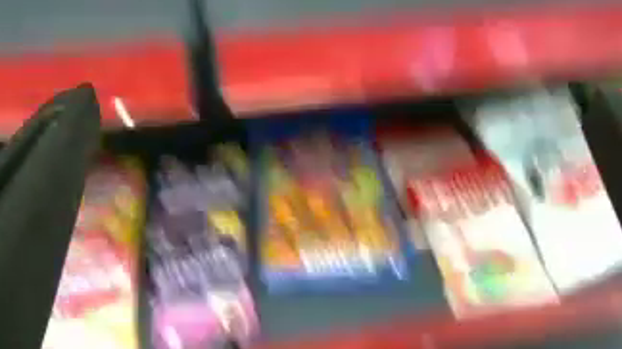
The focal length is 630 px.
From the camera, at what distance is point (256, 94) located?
34.5 centimetres

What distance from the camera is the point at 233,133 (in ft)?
2.56

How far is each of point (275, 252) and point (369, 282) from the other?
4.18 inches

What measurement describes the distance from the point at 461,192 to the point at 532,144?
12.6 cm

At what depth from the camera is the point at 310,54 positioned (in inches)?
13.39

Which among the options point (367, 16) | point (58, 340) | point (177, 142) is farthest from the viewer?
point (177, 142)

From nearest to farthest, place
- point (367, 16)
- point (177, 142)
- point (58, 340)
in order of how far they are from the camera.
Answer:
1. point (367, 16)
2. point (58, 340)
3. point (177, 142)

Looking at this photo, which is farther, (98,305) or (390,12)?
(98,305)

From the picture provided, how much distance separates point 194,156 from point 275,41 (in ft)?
1.47

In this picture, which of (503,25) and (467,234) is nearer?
(503,25)

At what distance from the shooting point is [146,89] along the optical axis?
1.090 feet

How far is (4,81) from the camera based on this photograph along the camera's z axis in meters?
0.32

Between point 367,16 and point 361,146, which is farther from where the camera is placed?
point 361,146

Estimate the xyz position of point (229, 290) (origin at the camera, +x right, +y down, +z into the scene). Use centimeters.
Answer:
(-8.4, 12.0, 66.5)

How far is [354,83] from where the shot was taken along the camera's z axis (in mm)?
353

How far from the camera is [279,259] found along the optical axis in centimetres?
67.6

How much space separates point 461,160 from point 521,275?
0.508 feet

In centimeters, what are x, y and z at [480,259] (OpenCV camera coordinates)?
(18.7, 9.3, 70.8)

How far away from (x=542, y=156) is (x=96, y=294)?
1.762 feet

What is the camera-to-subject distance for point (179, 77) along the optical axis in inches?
13.15

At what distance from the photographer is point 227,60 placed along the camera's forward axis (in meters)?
0.34

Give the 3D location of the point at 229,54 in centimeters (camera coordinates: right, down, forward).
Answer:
(-4.3, -6.4, 33.4)

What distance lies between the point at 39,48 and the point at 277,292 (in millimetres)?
419
